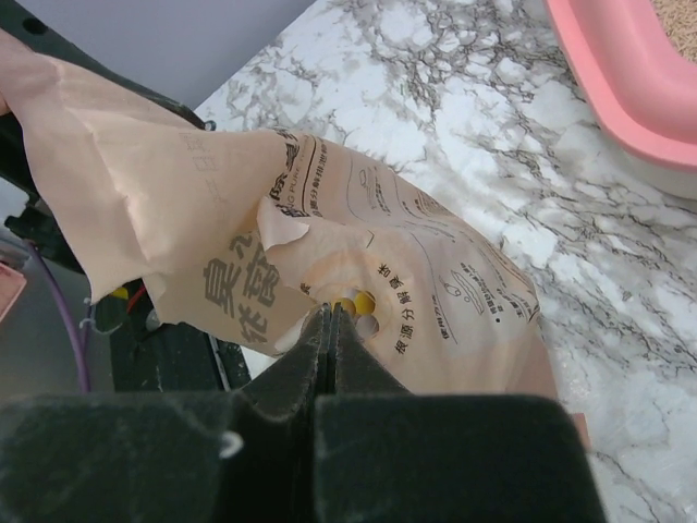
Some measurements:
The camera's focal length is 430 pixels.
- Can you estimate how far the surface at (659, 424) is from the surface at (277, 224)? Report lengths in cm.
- Around 24.4 cm.
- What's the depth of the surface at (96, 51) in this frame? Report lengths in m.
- Around 0.598 m.
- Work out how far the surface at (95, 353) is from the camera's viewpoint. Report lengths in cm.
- Around 51.3 cm.
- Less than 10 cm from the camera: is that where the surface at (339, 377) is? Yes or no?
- Yes.
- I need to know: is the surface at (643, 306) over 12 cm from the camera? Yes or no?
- Yes.
